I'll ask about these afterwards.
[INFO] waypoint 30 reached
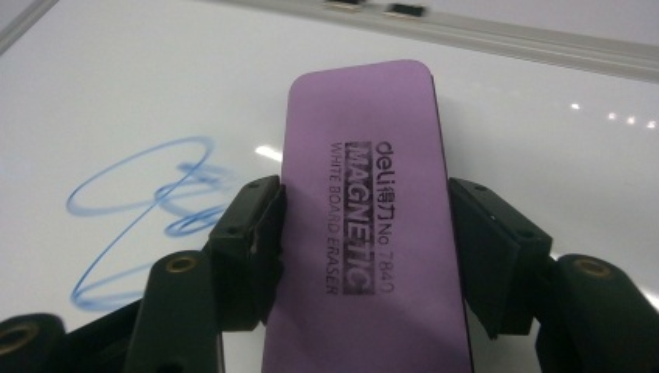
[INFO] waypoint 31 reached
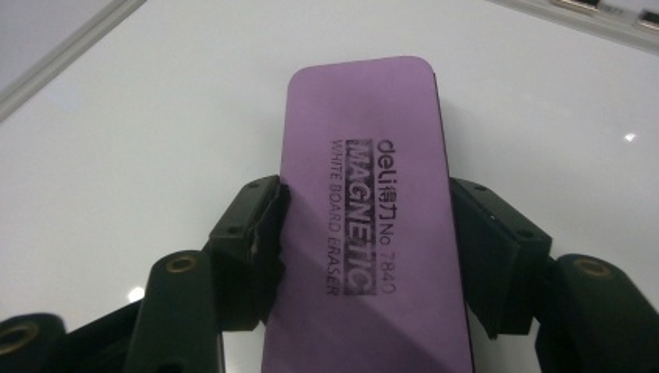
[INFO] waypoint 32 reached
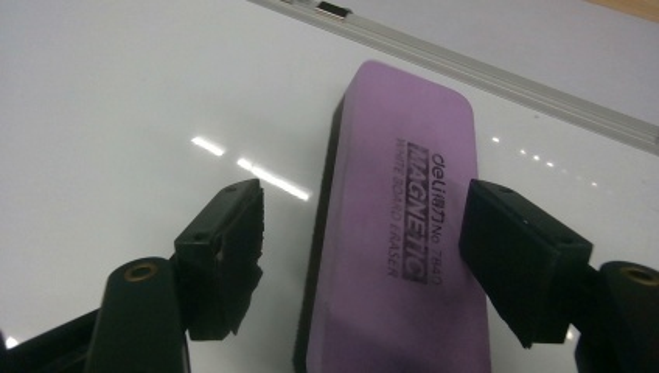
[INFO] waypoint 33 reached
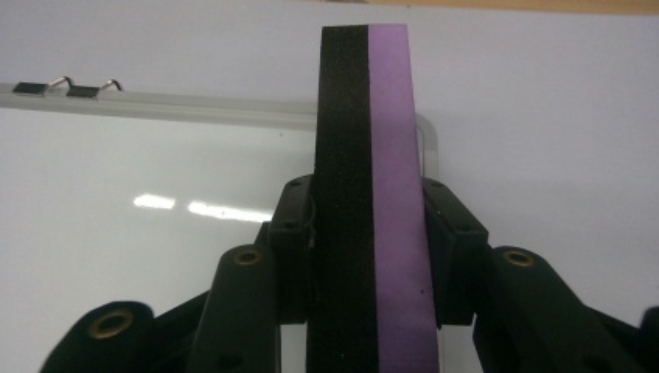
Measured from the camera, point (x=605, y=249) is 6.1 inches away.
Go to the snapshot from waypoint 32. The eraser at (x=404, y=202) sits 4.1 inches from the camera.
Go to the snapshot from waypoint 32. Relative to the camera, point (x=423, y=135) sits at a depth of 5.0 inches.
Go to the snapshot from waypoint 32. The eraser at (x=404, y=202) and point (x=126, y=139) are 5.0 inches apart.
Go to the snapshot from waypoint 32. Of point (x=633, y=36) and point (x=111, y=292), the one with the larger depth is point (x=633, y=36).
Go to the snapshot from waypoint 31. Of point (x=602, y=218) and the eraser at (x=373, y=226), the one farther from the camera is point (x=602, y=218).
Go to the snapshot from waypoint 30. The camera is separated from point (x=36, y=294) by 5.4 inches.
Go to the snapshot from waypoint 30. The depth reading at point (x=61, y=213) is 6.0 inches.
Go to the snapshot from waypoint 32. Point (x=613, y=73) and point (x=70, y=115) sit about 11.5 inches from each other.
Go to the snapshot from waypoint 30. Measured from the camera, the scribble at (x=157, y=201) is 5.7 inches away.
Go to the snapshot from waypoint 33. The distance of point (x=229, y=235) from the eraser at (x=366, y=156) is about 3.4 inches.
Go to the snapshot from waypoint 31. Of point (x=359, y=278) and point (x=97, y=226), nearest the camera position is point (x=359, y=278).
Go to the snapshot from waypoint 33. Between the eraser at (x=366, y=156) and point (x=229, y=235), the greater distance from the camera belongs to point (x=229, y=235).
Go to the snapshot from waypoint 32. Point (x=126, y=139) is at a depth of 6.0 inches.
